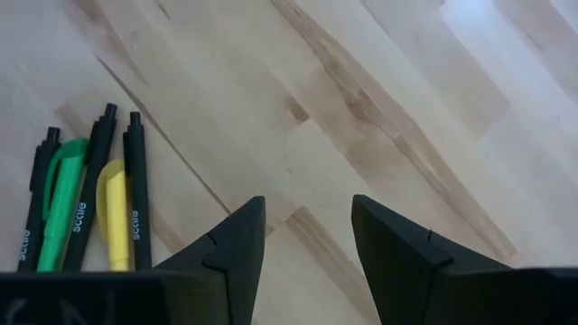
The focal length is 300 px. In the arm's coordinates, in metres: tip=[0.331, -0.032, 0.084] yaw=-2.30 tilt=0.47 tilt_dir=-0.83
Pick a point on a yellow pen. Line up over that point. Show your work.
Yellow pen: pixel (111, 184)
Where the gripper would land: (295, 203)
Error right in the image ≈ -0.118 m
Error up in the image ≈ 0.012 m
Image right, in the arm's axes = (cos(yaw), sin(yaw)) = (cos(-2.30), sin(-2.30)) = (-0.666, -0.746)
Image up, in the arm's axes = (-sin(yaw), cos(yaw)) = (0.746, -0.666)
Move = error right * image right + error up * image up = -0.118 * (-0.666, -0.746) + 0.012 * (0.746, -0.666) = (0.088, 0.080) m
New position = tip + move = (0.331, -0.032) + (0.088, 0.080) = (0.419, 0.048) m
Distance to move = sqrt(0.088^2 + 0.080^2) = 0.119 m
Lined up before moving (within 0.02 m)? 0.119 >= 0.02, so no
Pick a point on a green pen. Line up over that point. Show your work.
Green pen: pixel (69, 156)
Where the gripper would land: (295, 203)
Error right in the image ≈ -0.145 m
Error up in the image ≈ 0.029 m
Image right, in the arm's axes = (cos(yaw), sin(yaw)) = (cos(-2.30), sin(-2.30)) = (-0.666, -0.746)
Image up, in the arm's axes = (-sin(yaw), cos(yaw)) = (0.746, -0.666)
Move = error right * image right + error up * image up = -0.145 * (-0.666, -0.746) + 0.029 * (0.746, -0.666) = (0.118, 0.089) m
New position = tip + move = (0.331, -0.032) + (0.118, 0.089) = (0.449, 0.057) m
Distance to move = sqrt(0.118^2 + 0.089^2) = 0.148 m
Lined up before moving (within 0.02 m)? 0.148 >= 0.02, so no
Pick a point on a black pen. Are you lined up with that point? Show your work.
Black pen: pixel (103, 126)
Where the gripper would land: (295, 203)
Error right in the image ≈ -0.126 m
Error up in the image ≈ 0.048 m
Image right, in the arm's axes = (cos(yaw), sin(yaw)) = (cos(-2.30), sin(-2.30)) = (-0.666, -0.746)
Image up, in the arm's axes = (-sin(yaw), cos(yaw)) = (0.746, -0.666)
Move = error right * image right + error up * image up = -0.126 * (-0.666, -0.746) + 0.048 * (0.746, -0.666) = (0.120, 0.062) m
New position = tip + move = (0.331, -0.032) + (0.120, 0.062) = (0.451, 0.030) m
Distance to move = sqrt(0.120^2 + 0.062^2) = 0.135 m
Lined up (within 0.02 m)? 0.135 >= 0.02, so no
